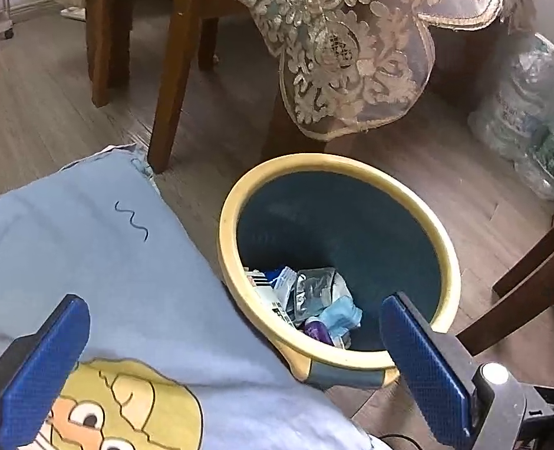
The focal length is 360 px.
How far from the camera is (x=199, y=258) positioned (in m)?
0.337

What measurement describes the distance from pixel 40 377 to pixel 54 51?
130.6 centimetres

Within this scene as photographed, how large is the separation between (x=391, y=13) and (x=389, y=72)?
0.069m

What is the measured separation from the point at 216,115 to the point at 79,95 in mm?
387

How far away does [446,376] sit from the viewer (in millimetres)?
76

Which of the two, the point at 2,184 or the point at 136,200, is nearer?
the point at 136,200

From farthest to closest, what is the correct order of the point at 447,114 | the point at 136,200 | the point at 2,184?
the point at 447,114, the point at 2,184, the point at 136,200

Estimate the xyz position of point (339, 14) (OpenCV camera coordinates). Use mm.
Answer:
(70, -213, 324)

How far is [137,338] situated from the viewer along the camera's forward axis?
26.7cm

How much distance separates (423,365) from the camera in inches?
3.41

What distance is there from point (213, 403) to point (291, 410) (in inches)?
2.42

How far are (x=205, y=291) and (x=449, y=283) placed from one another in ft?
0.819

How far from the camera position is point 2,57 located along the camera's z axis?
35.18 inches

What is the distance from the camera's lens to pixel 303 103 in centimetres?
42.4

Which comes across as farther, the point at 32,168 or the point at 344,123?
the point at 32,168

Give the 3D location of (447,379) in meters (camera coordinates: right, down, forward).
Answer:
(0.042, 0.037, 0.075)

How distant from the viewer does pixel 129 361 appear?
9.82 inches

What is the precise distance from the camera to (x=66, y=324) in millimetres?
89

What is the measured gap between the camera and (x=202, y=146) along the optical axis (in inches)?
32.01

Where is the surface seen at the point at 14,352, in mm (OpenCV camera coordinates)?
(-65, 34, 70)

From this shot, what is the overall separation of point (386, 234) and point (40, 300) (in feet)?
1.319

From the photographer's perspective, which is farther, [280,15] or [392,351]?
[280,15]

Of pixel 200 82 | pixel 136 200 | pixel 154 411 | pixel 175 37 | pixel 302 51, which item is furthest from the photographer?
pixel 200 82
